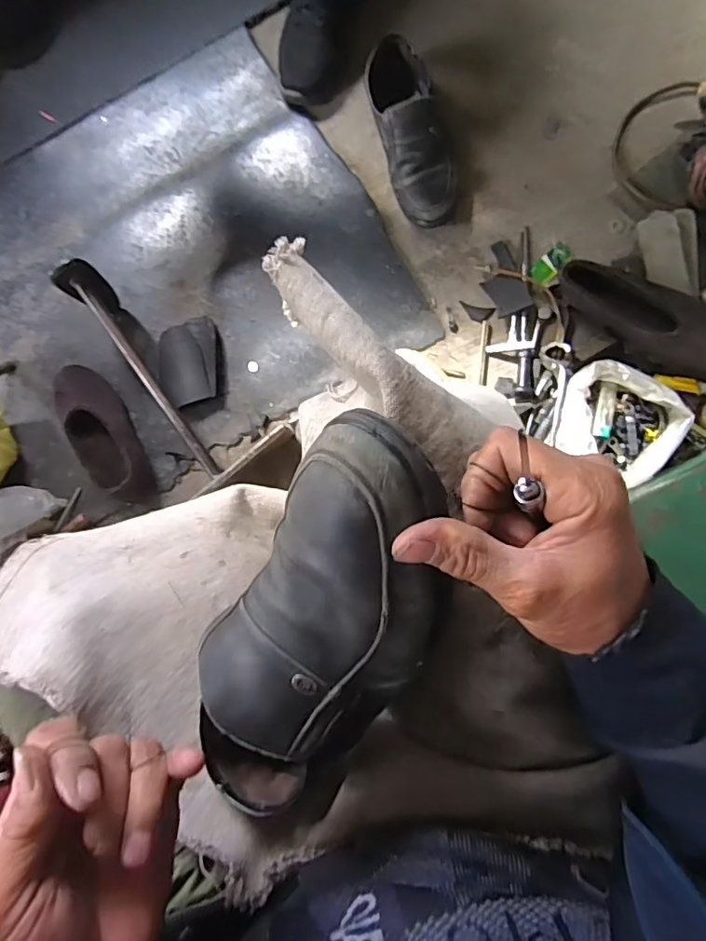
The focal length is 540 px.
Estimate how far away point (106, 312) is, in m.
0.735
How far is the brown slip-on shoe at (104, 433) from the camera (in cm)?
80.7
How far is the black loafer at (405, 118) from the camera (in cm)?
78.4
